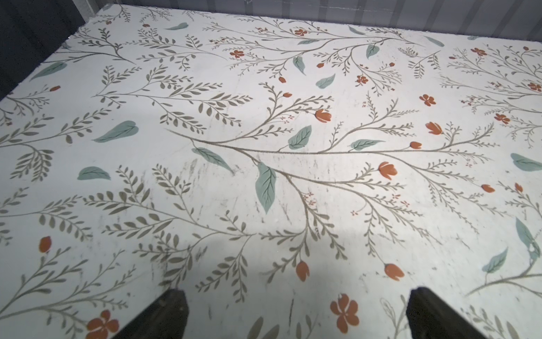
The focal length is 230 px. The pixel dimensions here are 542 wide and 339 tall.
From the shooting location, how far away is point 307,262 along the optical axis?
0.478 ft

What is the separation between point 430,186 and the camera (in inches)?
6.85

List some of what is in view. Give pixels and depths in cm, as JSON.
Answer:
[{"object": "bare floral worktop", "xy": [286, 121], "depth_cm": 21.4}]

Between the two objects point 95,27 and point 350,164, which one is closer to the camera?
point 350,164

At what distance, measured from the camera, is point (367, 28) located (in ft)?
1.04

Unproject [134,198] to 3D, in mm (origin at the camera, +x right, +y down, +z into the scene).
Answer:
(-93, 19, 174)

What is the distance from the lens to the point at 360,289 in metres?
0.14

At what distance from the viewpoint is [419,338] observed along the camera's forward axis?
0.08 meters

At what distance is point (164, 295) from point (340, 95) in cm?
21.4

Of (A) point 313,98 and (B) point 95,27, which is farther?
(B) point 95,27

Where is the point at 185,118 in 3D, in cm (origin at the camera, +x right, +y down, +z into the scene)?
(-7.5, -4.3, 21.7)

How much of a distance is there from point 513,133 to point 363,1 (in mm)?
257

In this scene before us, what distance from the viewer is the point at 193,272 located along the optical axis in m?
0.14

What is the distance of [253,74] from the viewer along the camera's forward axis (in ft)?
0.83

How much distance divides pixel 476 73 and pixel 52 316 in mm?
421

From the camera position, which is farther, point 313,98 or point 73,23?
point 73,23

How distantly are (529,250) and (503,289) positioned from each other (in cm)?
3.9

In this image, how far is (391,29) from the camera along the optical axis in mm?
315
